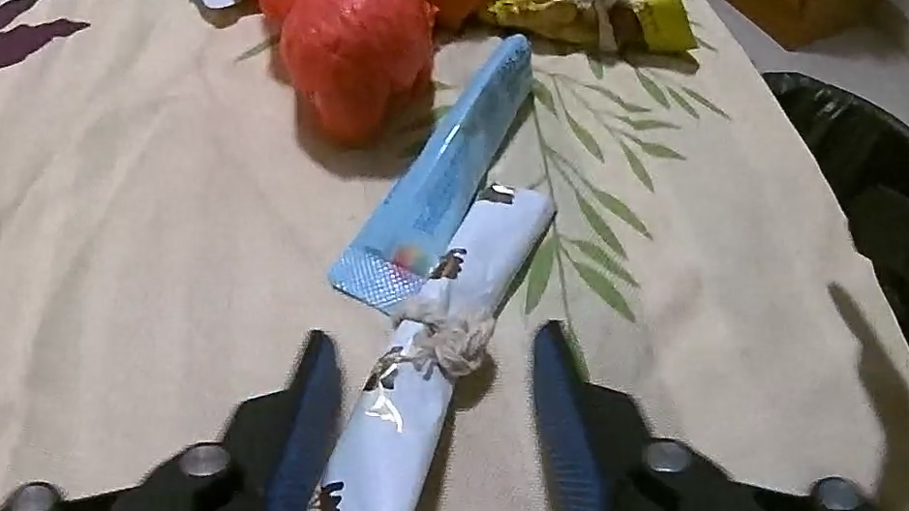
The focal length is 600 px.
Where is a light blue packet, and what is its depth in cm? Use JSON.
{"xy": [406, 236], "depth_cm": 13.8}
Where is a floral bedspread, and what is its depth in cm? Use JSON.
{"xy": [8, 215], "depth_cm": 14.2}
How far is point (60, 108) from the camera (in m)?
0.169
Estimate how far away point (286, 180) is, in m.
0.156
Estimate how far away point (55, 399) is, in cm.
11.1
